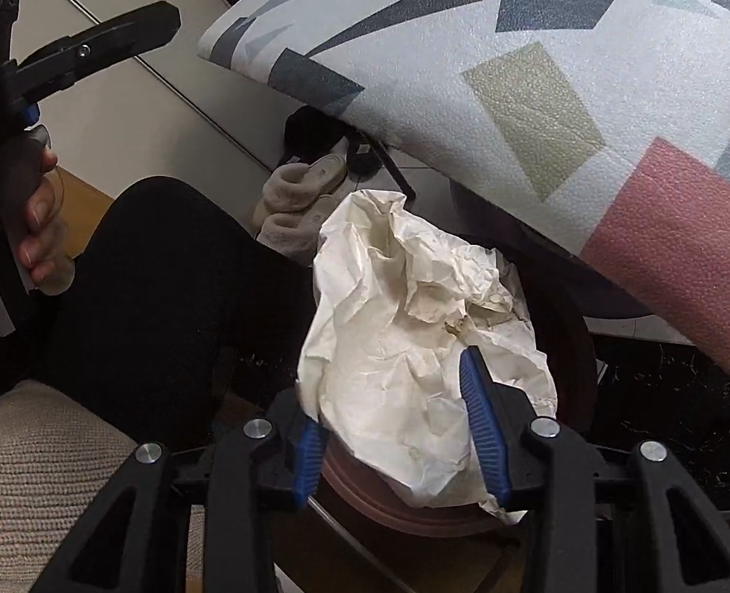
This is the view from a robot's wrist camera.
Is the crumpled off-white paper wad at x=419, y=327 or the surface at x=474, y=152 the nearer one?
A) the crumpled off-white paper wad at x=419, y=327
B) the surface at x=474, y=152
A)

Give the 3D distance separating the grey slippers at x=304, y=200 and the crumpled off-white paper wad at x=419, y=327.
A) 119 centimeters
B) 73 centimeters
B)

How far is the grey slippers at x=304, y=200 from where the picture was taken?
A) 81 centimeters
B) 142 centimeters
A)

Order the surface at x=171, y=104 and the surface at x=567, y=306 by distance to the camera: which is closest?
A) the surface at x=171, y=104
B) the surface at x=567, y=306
B)

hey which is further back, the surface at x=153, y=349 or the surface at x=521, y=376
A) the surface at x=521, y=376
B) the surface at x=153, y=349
B)

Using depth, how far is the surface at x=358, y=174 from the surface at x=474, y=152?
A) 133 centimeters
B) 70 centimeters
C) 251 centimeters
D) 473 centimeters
B)

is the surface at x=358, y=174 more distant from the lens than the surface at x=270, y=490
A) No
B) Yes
B)

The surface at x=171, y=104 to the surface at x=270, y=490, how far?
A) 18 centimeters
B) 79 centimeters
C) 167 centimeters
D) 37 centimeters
B)

